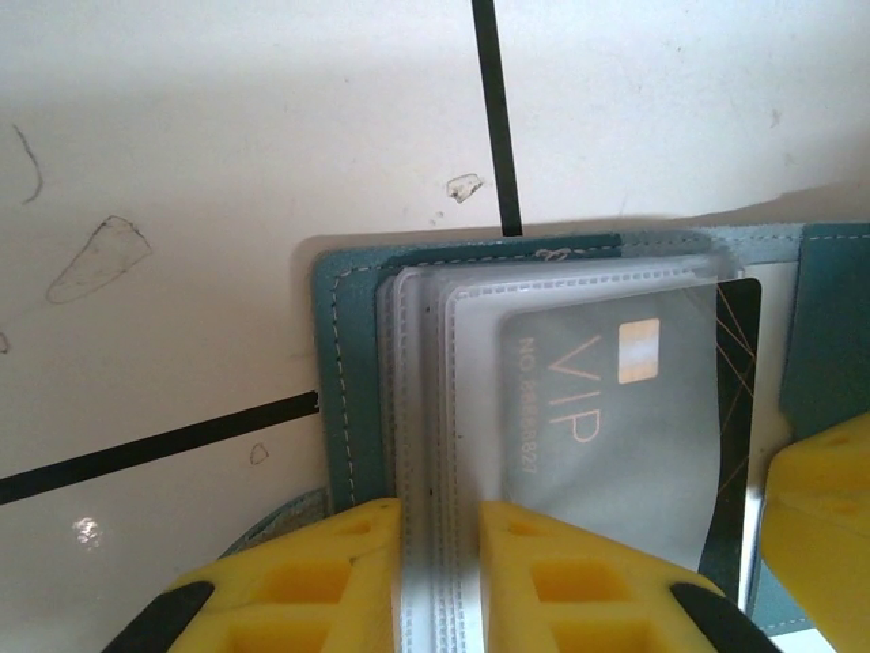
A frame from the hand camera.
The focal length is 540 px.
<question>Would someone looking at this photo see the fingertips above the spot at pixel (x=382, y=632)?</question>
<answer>Yes.</answer>
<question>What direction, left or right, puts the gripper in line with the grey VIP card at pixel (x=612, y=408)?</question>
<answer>Right, that's it.</answer>
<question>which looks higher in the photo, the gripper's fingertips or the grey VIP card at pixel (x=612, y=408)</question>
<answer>The grey VIP card at pixel (x=612, y=408) is higher in the photo.</answer>
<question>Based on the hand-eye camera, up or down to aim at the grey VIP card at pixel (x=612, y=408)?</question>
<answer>Go up.</answer>
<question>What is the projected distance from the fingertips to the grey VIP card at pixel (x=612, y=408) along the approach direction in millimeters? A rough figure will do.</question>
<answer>12 mm ahead.</answer>
